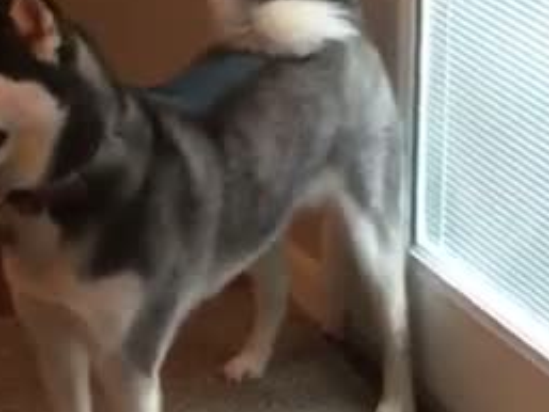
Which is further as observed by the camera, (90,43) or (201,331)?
(201,331)

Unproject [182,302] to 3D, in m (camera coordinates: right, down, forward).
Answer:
(-0.11, 0.12, 2.76)

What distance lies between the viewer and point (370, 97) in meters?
2.98

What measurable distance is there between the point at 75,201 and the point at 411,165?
25.9 inches

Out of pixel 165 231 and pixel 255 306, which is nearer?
pixel 165 231

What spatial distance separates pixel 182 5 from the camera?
3.69 meters

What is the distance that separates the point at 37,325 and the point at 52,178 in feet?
0.86

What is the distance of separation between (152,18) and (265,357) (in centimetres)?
77

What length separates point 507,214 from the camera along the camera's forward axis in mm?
2875

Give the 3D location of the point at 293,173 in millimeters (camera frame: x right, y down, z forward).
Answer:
(25, -42, 2936)

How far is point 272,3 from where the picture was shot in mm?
2934

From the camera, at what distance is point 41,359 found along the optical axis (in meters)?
2.78

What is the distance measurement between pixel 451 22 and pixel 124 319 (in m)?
0.62

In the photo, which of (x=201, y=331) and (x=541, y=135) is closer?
(x=541, y=135)

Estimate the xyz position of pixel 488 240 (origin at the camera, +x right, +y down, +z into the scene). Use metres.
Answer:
(0.28, 0.04, 2.94)

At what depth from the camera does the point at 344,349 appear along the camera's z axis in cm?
338

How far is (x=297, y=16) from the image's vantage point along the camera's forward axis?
115 inches

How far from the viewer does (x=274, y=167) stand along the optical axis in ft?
9.48

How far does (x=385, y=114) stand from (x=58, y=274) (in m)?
0.60

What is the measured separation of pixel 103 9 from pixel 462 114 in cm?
124

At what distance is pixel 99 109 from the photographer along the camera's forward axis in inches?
101
